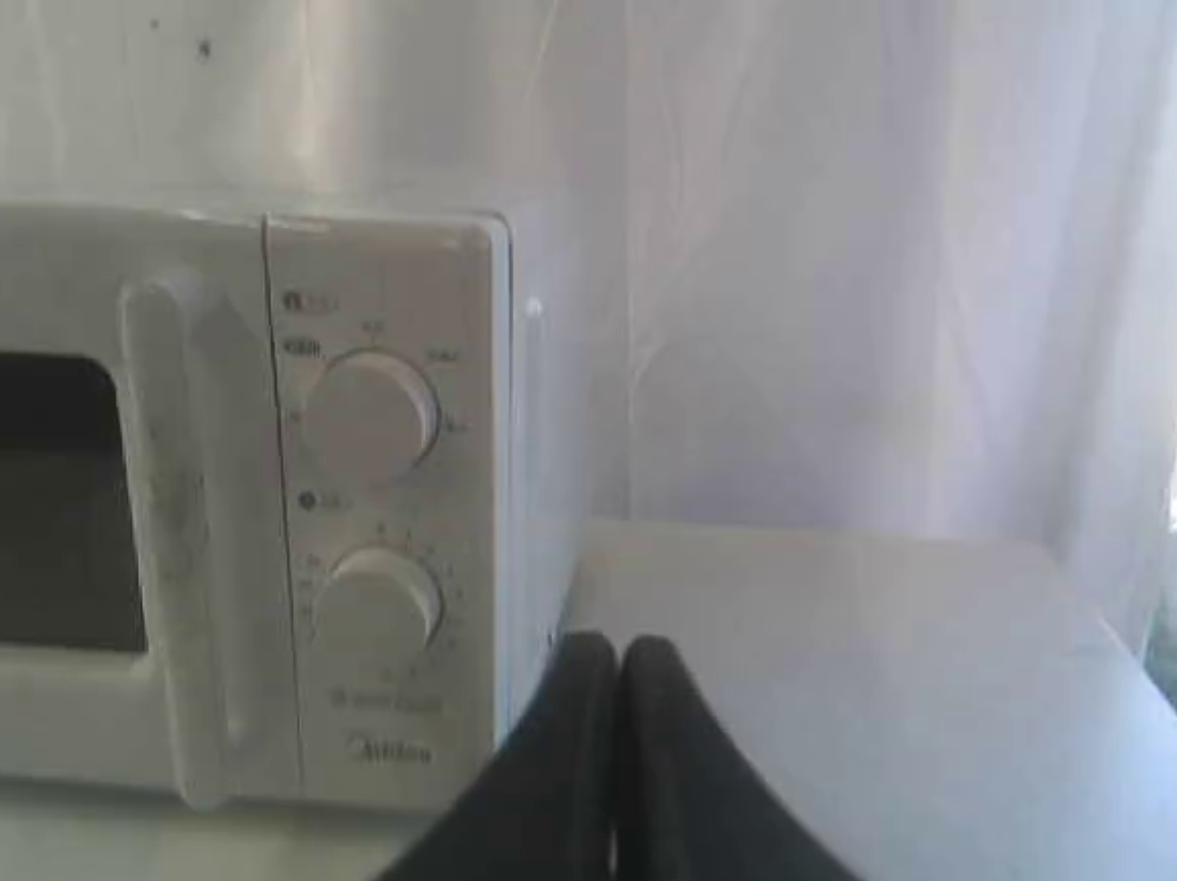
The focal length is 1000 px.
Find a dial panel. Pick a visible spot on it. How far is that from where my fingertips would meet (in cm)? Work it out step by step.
Where the fingertips would meet: at (611, 711), depth ≈ 12.0 cm
Dial panel: at (373, 509), depth ≈ 35.1 cm
Ahead = object depth − fingertip depth = 35.1 − 12.0 = 23.1 cm
Right of the fingertips ≈ -8.4 cm
Down from the fingertips ≈ -0.9 cm
Distance = √(ahead² + right² + down²) = √(23.1² + (-8.4)² + (-0.9)²) = 24.6 cm
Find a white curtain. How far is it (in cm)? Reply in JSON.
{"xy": [844, 243], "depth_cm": 67.5}
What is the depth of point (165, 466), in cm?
34.8
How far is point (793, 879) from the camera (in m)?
0.07
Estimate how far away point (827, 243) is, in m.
0.68
